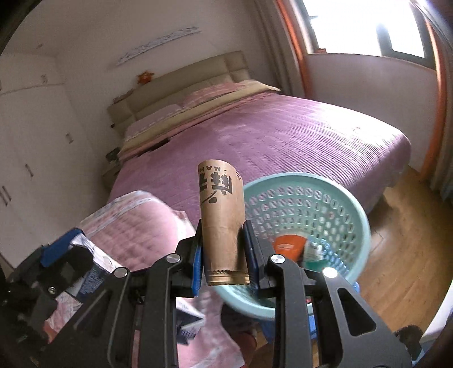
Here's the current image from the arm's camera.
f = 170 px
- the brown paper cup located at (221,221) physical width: 2.9 cm.
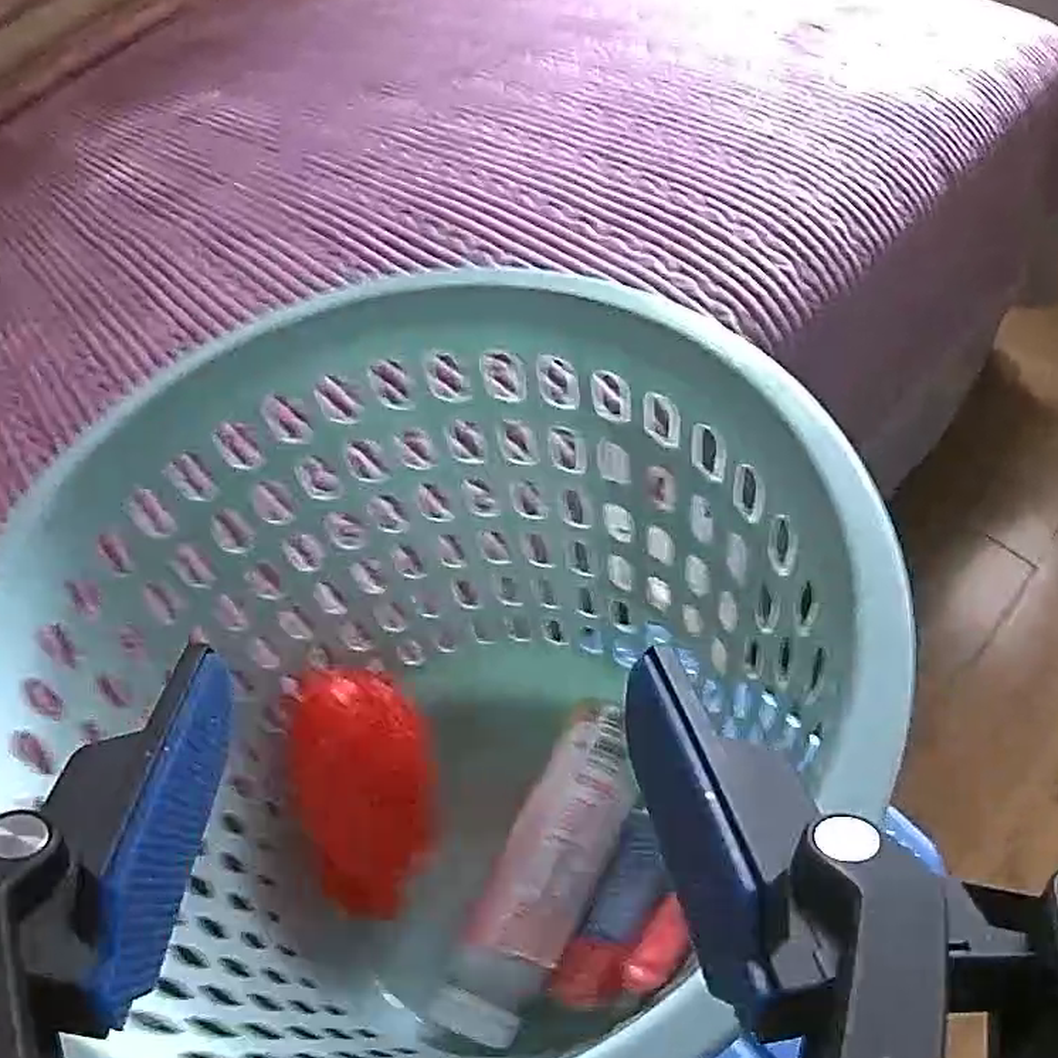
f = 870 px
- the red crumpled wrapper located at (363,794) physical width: 6.0 cm.
